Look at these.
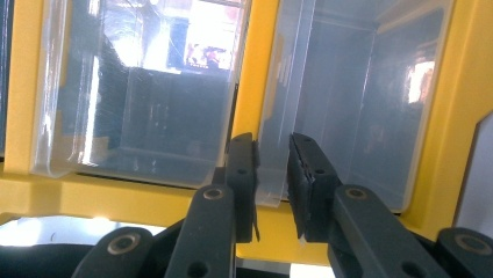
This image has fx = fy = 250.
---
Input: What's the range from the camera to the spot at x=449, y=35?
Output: 10.4 centimeters
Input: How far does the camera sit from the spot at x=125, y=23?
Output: 11.2 centimeters
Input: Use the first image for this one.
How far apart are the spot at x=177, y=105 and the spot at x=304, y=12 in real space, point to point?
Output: 6.8 centimeters
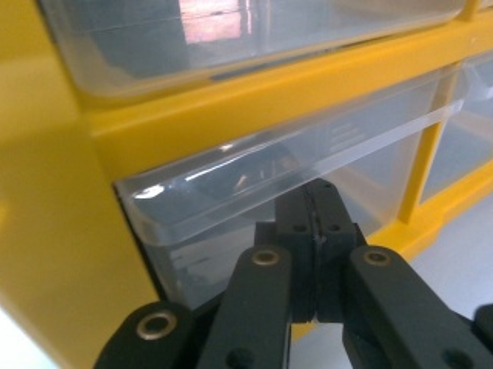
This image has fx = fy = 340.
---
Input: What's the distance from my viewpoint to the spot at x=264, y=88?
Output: 7.4 centimeters
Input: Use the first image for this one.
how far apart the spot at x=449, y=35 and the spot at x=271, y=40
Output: 7.5 centimeters
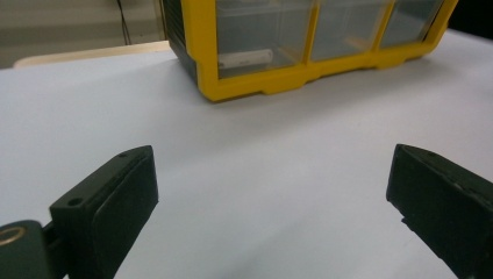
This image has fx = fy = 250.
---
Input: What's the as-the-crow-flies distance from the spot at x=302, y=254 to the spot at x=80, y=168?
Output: 17.5 centimeters
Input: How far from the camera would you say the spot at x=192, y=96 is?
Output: 28.4 centimeters
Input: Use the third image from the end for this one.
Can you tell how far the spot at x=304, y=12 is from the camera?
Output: 9.9 centimeters
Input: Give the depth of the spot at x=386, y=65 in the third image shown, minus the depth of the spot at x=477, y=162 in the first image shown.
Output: 24.9 centimeters
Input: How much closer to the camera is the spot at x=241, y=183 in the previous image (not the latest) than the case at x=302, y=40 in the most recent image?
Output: 20.7 centimeters
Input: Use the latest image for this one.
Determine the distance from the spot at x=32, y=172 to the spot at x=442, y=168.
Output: 25.1 centimeters
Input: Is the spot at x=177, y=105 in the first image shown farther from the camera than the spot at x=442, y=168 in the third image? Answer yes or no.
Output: yes
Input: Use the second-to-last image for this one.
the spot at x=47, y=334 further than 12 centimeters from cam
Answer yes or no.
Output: no
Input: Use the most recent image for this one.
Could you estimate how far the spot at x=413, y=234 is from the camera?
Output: 16.9 centimeters
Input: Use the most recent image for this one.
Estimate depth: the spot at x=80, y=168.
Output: 19.6 centimeters
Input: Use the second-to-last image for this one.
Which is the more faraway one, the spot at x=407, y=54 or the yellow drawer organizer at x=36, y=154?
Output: the spot at x=407, y=54
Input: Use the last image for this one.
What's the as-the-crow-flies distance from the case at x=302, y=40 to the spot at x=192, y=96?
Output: 14.2 centimeters
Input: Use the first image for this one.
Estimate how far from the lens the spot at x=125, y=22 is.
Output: 11.2 centimeters
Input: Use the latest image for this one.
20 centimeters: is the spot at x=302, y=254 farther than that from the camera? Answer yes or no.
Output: no
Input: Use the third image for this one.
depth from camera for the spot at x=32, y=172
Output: 19.1 centimeters
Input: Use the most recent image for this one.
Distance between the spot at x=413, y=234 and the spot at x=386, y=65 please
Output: 27.9 centimeters
